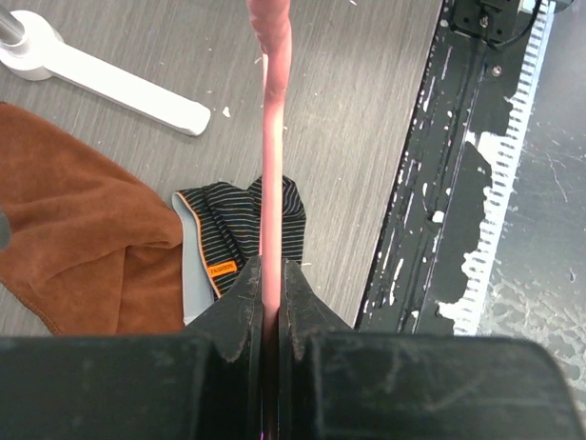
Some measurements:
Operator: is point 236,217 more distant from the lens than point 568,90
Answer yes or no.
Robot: no
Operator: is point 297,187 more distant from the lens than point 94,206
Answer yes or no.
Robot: yes
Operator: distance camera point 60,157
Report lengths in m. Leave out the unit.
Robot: 0.389
